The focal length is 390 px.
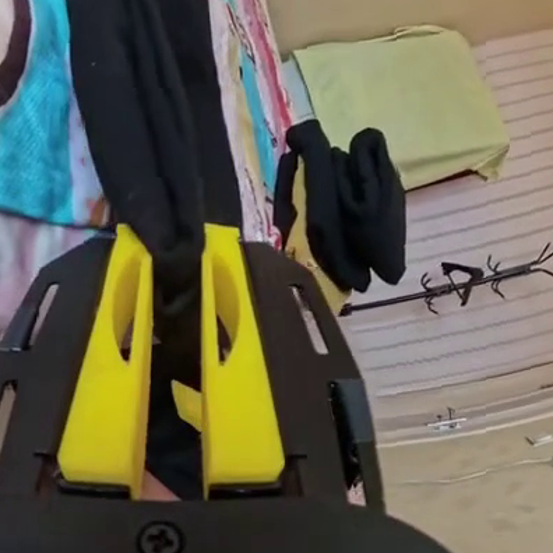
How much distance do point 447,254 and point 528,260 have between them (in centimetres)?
56.4

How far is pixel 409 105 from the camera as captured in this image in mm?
2225

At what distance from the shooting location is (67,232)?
0.218 meters

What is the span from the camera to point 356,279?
2.861 ft

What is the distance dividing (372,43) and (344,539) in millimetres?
2714

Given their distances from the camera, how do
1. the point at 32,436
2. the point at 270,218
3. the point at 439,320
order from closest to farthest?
the point at 32,436
the point at 270,218
the point at 439,320

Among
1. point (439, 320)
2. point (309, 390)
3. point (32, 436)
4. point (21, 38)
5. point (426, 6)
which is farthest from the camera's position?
point (439, 320)

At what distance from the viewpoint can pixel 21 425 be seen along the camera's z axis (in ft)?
0.197

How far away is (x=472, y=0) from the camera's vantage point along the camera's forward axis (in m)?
1.989

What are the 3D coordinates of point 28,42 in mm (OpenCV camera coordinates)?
(-154, -152, 190)

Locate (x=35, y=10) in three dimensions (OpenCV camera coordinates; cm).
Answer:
(-15.8, -18.5, 19.6)

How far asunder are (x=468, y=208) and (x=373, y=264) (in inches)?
81.15

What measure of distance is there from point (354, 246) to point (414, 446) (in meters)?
1.309

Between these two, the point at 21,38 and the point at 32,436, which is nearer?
the point at 32,436

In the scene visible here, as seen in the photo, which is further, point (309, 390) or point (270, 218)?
point (270, 218)

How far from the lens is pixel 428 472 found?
1.388 m

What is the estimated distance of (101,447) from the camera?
62 mm

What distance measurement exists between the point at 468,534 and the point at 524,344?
185.0 cm

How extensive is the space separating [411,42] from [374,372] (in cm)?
216.3

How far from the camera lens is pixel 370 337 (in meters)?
2.717

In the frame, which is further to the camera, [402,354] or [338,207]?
[402,354]

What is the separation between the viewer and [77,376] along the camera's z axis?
0.233 feet

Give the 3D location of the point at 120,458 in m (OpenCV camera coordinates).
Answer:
(-0.026, 0.033, 0.062)
